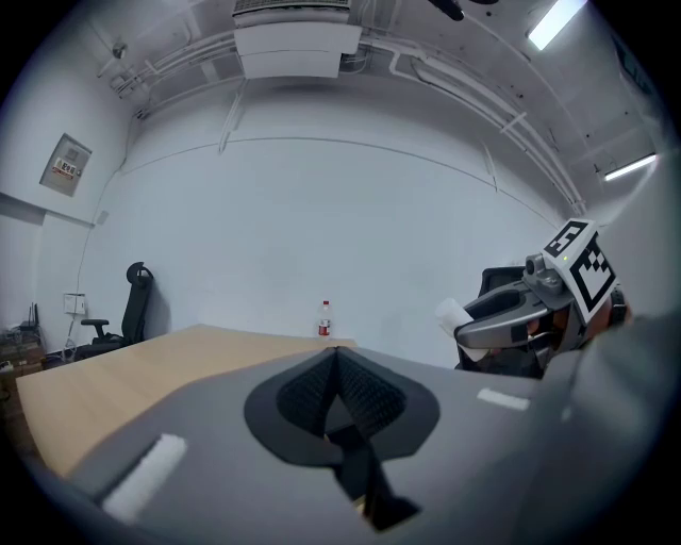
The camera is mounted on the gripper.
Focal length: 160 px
Between the spot at (388, 236) and the spot at (294, 199), how far is it?
(A) 128 centimetres
(B) 250 centimetres
(C) 66 centimetres
C
Does the gap between the lens and the spot at (388, 236) exceed 48 centimetres?
(A) No
(B) Yes
B
Which one is closer up, the spot at (249, 362) or the spot at (294, 199)?
(A) the spot at (294, 199)
(B) the spot at (249, 362)
B
How far away from the viewer does the spot at (410, 191) sit?
(A) 107 centimetres
(B) 51 centimetres
A
What depth would a depth sensor at the camera report for the spot at (396, 217)?
(A) 103 centimetres
(B) 421 centimetres
(C) 208 centimetres
A
